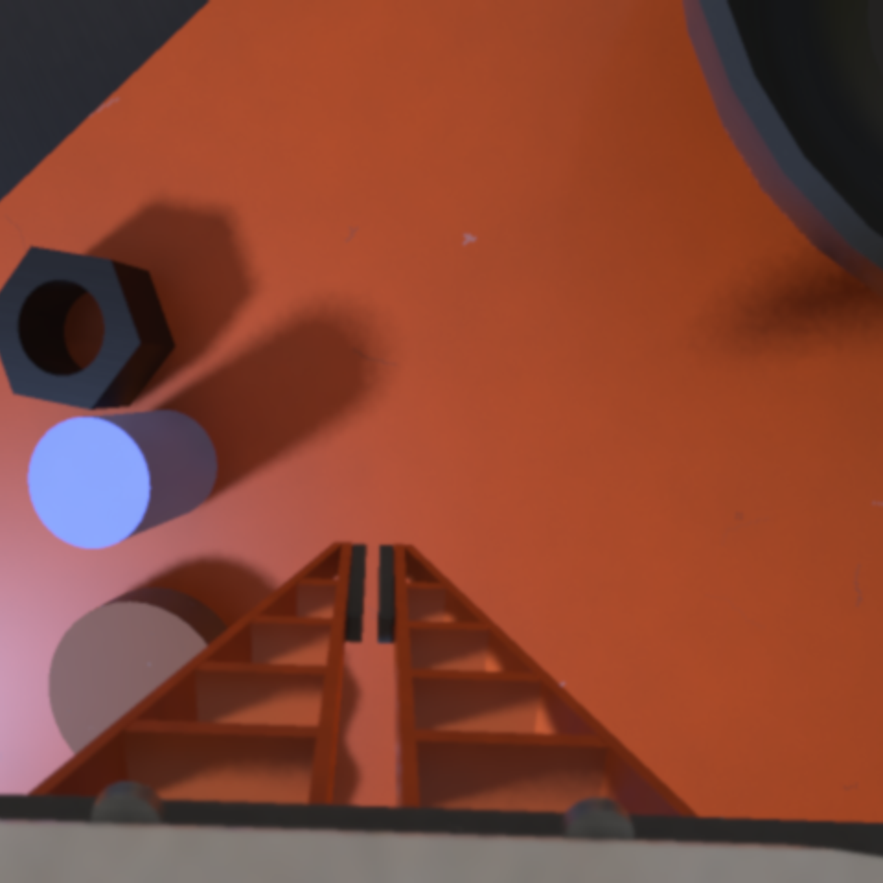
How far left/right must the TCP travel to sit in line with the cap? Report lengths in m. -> 0.057 m left
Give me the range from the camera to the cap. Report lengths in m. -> 0.168 m
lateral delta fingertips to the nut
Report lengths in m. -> 0.076 m left
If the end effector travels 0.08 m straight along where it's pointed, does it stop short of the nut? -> no
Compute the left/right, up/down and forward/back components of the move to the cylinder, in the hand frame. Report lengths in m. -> 0.049 m left, 0.001 m up and 0.030 m forward
